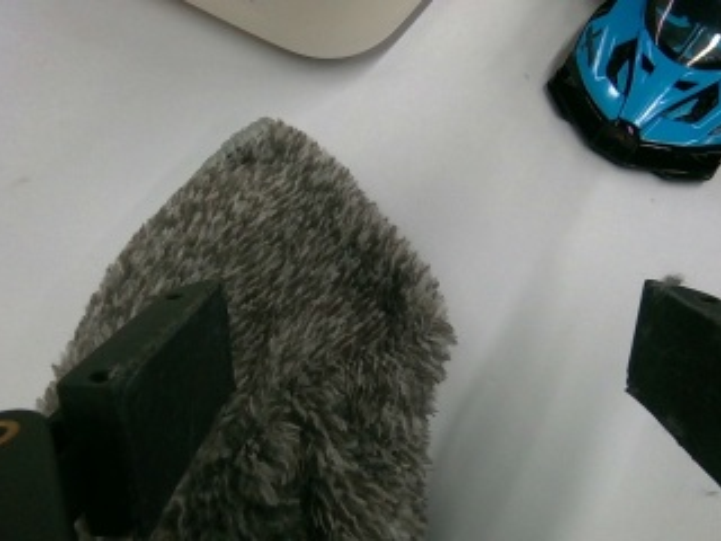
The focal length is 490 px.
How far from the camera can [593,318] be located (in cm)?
15.1

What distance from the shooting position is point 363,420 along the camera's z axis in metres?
0.124

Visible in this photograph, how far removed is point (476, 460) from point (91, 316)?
10.9 centimetres

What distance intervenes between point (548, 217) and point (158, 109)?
0.146 meters

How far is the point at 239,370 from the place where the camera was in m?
0.132

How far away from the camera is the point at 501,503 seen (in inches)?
5.20

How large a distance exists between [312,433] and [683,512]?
0.353ft

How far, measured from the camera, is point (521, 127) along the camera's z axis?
7.03 inches

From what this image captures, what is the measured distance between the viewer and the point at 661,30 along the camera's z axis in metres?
0.164

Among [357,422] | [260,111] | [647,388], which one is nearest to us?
[647,388]

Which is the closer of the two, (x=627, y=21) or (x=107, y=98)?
(x=627, y=21)

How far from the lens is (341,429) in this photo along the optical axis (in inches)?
4.23

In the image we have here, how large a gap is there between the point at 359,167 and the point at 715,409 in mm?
129

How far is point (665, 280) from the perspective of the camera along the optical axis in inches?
6.10

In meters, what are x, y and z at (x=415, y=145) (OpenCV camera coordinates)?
(0.020, -0.045, 0.177)

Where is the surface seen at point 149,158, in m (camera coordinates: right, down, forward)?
(-0.074, -0.039, 0.177)

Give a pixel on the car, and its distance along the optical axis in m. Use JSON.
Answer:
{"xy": [688, 77], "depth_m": 0.159}

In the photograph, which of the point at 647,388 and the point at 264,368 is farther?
the point at 264,368
